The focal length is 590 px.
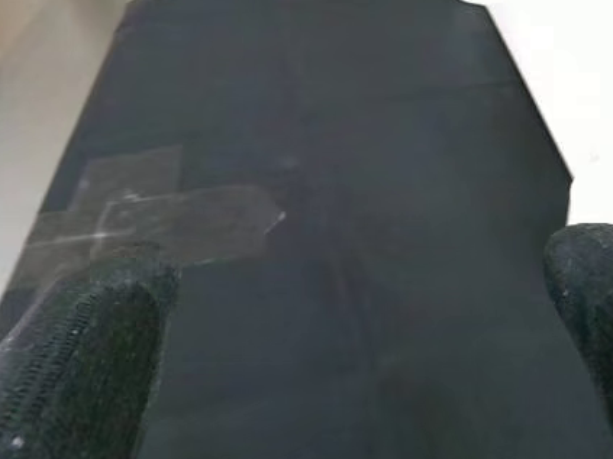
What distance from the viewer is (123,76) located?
46.5 cm

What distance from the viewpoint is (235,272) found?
0.28m

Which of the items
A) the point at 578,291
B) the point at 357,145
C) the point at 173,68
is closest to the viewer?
the point at 578,291

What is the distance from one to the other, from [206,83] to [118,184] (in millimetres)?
122

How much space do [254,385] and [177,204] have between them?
127mm

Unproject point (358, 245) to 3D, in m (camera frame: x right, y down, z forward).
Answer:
(0.024, 0.008, 0.286)

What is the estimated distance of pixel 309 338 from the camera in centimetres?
24.9

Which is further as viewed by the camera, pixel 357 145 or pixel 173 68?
pixel 173 68

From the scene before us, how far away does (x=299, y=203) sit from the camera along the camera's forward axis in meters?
0.31

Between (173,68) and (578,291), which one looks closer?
(578,291)

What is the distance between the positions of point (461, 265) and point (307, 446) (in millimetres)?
106

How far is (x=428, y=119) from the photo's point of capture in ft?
1.19

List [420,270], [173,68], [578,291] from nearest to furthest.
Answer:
[578,291]
[420,270]
[173,68]

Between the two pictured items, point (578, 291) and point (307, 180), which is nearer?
point (578, 291)

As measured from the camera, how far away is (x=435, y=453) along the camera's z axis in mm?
207

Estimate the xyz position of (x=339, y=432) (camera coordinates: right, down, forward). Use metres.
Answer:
(0.012, 0.072, 0.217)

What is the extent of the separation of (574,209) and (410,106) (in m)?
0.17

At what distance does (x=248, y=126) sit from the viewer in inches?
14.93

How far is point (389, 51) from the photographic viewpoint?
44.4 cm

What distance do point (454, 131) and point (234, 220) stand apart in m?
0.14

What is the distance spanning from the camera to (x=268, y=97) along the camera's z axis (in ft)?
1.33

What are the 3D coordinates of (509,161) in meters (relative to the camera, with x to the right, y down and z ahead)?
(0.110, -0.037, 0.321)
